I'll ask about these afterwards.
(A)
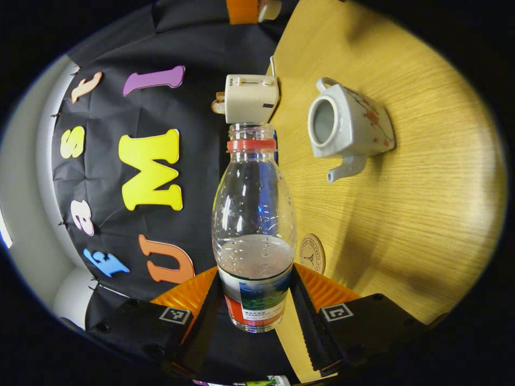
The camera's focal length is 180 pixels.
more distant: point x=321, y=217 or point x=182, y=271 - Point x=182, y=271.
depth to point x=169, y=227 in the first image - 597 millimetres.
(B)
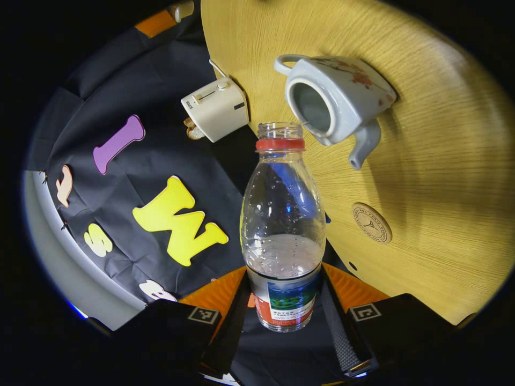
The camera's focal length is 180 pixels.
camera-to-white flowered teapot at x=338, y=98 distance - 73 millimetres.
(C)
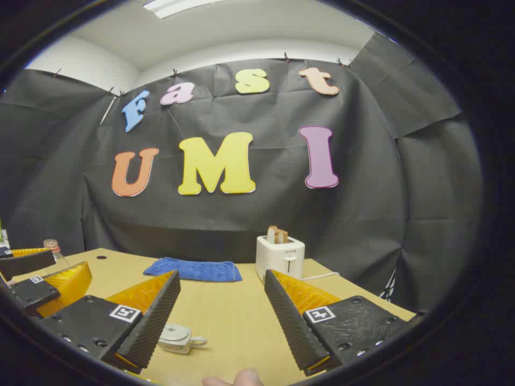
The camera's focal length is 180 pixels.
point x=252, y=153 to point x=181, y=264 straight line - 621 millimetres.
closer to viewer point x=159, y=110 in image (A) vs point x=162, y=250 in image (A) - Point x=159, y=110 in image (A).
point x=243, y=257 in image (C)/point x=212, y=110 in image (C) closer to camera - Point x=243, y=257 in image (C).
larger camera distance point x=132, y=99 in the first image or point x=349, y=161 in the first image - Point x=132, y=99 in the first image.
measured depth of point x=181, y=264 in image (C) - 621 millimetres.
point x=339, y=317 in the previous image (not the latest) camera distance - 55 millimetres.
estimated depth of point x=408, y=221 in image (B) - 152 millimetres.
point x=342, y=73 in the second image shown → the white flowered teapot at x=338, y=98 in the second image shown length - 21 millimetres.
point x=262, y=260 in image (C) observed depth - 541 millimetres.
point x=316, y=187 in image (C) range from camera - 719 millimetres.
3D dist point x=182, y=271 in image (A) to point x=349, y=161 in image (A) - 783 millimetres.
